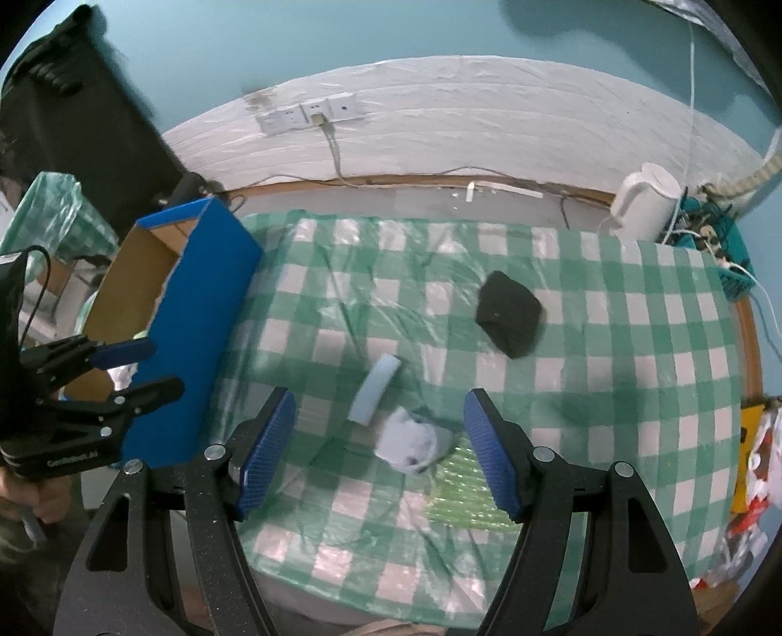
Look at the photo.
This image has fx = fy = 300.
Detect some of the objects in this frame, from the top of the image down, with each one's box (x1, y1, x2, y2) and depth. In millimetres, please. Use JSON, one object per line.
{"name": "white power socket", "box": [257, 92, 363, 136], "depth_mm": 679}
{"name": "blue cardboard box", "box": [66, 198, 262, 468], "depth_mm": 257}
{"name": "black cloth", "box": [476, 271, 542, 359], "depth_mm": 235}
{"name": "crumpled white cloth", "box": [375, 407, 454, 475], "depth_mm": 211}
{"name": "green bubble wrap", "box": [427, 436, 520, 532], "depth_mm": 210}

